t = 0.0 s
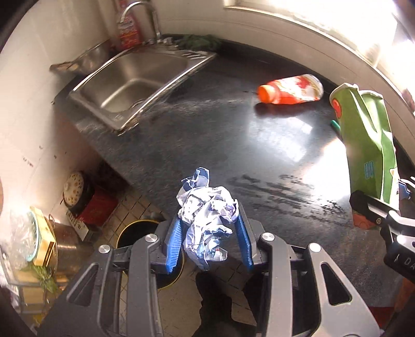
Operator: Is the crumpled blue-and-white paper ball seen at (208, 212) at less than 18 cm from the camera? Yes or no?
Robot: yes
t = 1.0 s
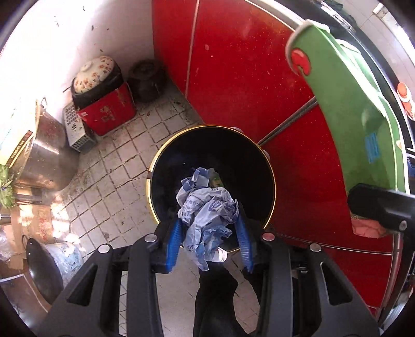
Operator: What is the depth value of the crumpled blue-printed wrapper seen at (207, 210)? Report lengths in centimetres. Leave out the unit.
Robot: 9.9
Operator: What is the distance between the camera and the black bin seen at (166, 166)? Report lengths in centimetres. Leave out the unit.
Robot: 31.4
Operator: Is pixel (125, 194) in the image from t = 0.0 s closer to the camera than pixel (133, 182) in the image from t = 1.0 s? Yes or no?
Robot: no
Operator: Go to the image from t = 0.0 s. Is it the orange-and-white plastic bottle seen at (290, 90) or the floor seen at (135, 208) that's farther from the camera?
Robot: floor
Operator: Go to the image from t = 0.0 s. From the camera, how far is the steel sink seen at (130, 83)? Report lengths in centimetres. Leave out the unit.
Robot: 63.6
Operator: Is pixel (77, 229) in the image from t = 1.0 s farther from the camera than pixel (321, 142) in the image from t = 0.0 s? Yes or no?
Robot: yes
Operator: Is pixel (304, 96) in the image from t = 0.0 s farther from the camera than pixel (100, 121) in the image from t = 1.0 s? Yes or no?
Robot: no
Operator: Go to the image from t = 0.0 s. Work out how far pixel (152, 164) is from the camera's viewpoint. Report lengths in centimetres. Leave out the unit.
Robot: 26.7
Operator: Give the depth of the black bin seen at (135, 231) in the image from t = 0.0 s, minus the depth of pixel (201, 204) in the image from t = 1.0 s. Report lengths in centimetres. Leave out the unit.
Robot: 40.5
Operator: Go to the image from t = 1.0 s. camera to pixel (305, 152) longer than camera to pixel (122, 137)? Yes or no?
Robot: no
